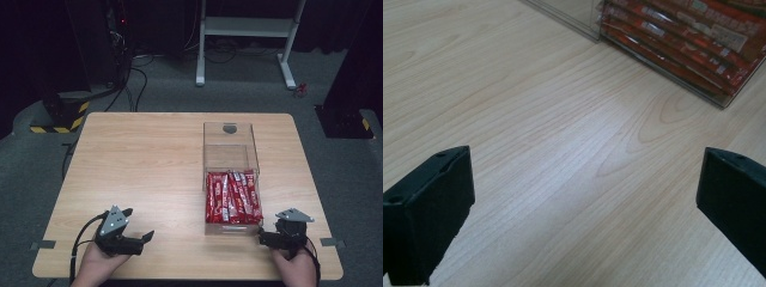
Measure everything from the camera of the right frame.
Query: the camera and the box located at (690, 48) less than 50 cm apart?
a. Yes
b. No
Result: a.
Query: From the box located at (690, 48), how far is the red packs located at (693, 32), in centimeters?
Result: 1.2 cm
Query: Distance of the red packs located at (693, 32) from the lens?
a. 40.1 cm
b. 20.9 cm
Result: b.
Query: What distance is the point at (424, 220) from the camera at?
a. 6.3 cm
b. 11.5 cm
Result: a.
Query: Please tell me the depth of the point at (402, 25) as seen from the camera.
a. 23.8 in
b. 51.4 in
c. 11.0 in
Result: c.
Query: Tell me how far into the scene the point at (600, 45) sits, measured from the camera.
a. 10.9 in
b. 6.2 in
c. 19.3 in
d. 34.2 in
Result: a.
